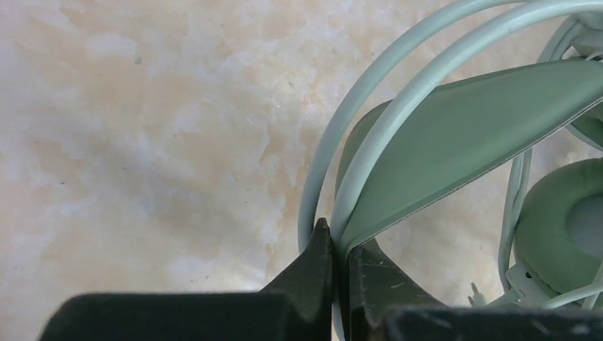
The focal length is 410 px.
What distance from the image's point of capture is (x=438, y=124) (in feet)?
0.389

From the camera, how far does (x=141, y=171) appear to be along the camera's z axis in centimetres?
24.9

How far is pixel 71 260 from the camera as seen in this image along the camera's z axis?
0.771 ft

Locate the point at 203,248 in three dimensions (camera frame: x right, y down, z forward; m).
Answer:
(-0.060, 0.048, 0.258)

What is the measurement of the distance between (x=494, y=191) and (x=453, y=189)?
0.852 feet

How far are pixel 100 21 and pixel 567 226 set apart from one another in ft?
0.884

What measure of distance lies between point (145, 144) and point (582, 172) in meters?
0.233

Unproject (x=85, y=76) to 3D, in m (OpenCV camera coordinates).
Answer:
(-0.121, -0.053, 0.242)

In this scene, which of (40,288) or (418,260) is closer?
(40,288)

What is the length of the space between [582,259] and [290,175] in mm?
177

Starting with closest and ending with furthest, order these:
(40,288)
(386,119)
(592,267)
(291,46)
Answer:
1. (386,119)
2. (592,267)
3. (40,288)
4. (291,46)

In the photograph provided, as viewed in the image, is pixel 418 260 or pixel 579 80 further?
pixel 418 260

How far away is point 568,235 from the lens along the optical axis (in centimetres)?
16.7

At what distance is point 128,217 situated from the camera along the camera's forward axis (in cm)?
24.5

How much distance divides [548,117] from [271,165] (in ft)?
0.611

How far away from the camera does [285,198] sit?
0.276 m

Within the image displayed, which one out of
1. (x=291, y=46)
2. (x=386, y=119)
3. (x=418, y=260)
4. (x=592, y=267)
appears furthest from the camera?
(x=418, y=260)

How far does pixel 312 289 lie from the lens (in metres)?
0.081

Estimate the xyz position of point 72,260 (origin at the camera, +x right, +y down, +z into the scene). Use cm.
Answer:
(-12.4, 5.0, 23.5)

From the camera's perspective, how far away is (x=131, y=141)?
9.75 inches

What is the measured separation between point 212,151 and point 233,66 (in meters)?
0.057

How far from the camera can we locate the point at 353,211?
11.4 cm

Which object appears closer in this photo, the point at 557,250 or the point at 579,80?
the point at 579,80
